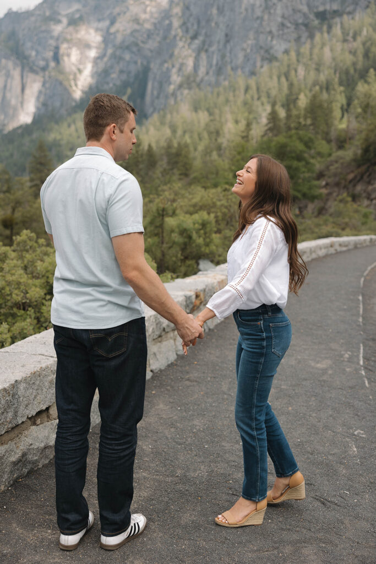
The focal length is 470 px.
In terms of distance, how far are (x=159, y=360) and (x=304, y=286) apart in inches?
248

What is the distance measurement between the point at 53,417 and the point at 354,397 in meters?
2.92

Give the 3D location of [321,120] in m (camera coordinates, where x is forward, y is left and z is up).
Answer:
(64.44, -18.22, 21.93)

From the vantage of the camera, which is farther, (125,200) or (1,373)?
(1,373)

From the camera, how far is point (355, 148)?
1786 inches

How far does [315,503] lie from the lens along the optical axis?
9.85ft

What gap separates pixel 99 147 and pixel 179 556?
6.96 feet

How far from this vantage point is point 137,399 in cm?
244

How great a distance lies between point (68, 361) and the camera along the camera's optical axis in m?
2.42

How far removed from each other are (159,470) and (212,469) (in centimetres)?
38

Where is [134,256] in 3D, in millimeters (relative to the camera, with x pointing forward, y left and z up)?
(2219, 250, 120)

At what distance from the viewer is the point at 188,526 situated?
2.72 m

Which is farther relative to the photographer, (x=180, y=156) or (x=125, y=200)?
(x=180, y=156)

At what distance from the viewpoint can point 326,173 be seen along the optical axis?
46.5m

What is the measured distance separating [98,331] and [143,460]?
1584mm

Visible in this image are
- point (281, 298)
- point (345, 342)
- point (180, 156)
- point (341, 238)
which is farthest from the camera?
point (180, 156)

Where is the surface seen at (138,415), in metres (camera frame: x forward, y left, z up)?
(2.47, 0.26, -0.70)

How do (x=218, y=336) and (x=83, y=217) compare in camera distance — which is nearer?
(x=83, y=217)

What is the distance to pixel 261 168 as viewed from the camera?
103 inches

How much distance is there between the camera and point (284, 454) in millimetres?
2932

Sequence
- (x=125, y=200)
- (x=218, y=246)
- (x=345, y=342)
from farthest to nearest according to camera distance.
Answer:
1. (x=218, y=246)
2. (x=345, y=342)
3. (x=125, y=200)

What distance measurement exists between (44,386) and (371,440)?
8.53ft

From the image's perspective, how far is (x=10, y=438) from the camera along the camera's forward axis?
299 cm
